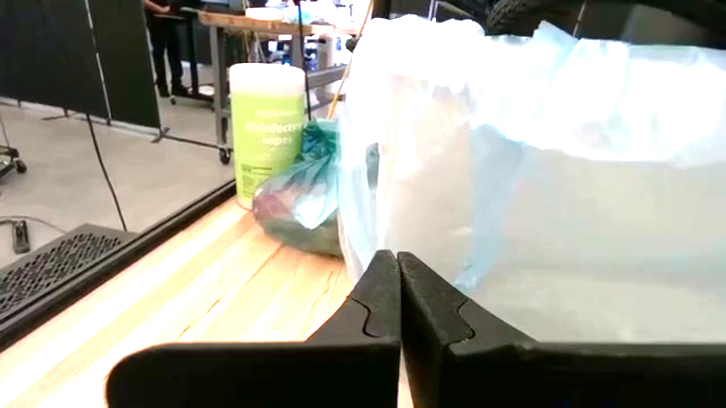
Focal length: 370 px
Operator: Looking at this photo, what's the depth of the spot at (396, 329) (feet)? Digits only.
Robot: 0.2
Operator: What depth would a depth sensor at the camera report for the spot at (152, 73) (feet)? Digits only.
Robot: 9.5
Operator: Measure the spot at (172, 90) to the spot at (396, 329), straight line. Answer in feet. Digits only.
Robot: 15.1
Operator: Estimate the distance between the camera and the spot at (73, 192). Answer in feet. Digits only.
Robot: 7.2
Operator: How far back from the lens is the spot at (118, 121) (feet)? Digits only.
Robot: 10.3
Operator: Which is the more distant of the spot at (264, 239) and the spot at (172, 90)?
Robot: spot at (172, 90)
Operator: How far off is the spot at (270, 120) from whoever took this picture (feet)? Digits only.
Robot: 1.7
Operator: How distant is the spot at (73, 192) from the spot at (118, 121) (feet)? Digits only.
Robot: 4.0
